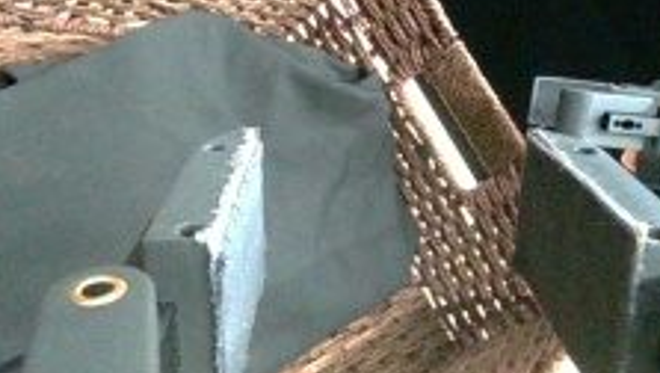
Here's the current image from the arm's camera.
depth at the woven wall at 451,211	16.0 inches
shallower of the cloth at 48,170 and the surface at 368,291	the cloth at 48,170
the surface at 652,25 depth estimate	47.1 inches
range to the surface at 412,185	16.5 inches
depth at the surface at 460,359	14.8 inches
